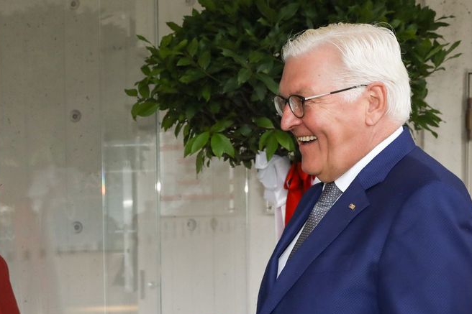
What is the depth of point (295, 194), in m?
2.695
